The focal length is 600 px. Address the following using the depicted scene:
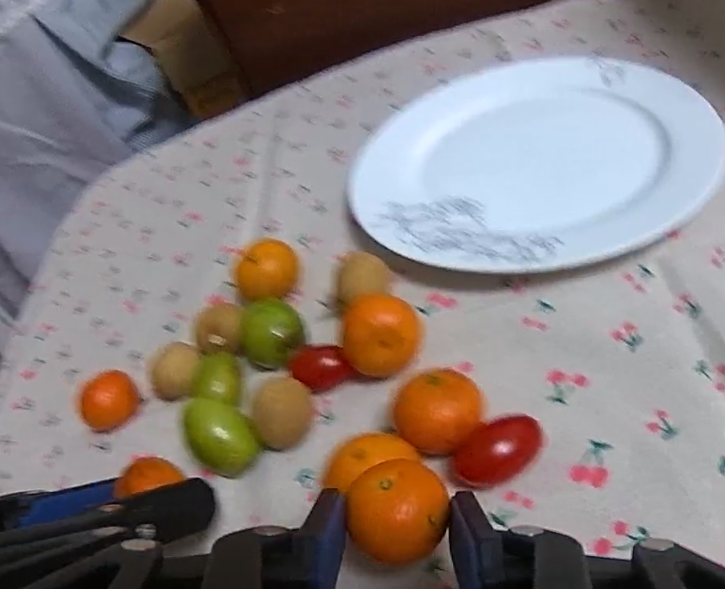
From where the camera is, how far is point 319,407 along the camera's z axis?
0.801ft

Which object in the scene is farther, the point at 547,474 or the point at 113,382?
the point at 113,382

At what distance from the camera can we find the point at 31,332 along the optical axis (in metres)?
0.395

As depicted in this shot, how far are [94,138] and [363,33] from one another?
0.373 m

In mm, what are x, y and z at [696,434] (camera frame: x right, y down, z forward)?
(110, 44, 172)

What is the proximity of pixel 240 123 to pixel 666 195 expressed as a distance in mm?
363

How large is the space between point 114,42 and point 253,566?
0.755 meters

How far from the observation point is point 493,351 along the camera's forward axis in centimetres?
23.1

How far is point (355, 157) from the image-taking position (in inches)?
15.10

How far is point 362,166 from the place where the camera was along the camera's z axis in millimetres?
348

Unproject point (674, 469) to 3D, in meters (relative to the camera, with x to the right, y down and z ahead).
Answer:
(0.099, 0.054, 0.166)

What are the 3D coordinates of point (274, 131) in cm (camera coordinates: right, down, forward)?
(-6.9, -12.9, 45.6)

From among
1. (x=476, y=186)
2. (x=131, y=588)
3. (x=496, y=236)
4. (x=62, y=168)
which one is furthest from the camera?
(x=62, y=168)

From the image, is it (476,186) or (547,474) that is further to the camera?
(476,186)

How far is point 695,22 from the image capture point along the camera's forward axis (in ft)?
1.177

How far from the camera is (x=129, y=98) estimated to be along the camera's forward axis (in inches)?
27.62

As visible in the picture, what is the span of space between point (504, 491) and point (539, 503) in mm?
13

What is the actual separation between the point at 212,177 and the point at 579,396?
334mm

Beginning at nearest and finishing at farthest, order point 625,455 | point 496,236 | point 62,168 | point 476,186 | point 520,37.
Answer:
point 625,455 → point 496,236 → point 476,186 → point 520,37 → point 62,168

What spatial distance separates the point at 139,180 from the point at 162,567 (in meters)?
0.468

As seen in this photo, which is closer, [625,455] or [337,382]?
[625,455]

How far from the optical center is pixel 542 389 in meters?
0.210

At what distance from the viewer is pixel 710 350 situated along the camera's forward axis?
192 millimetres
